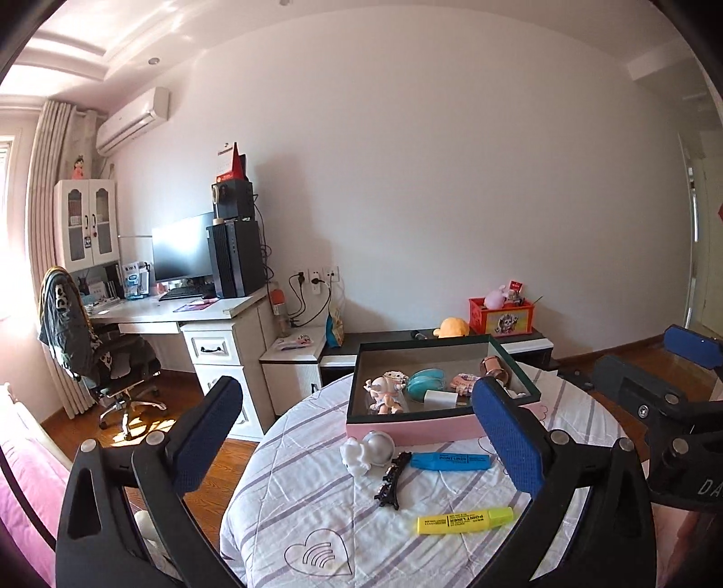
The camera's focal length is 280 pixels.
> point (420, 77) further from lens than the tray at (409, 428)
yes
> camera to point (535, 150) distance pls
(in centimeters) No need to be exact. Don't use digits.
one hundred twenty-six centimetres
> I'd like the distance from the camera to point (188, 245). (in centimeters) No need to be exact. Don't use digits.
one hundred forty-two centimetres
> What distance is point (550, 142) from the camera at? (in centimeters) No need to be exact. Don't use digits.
one hundred twenty-three centimetres
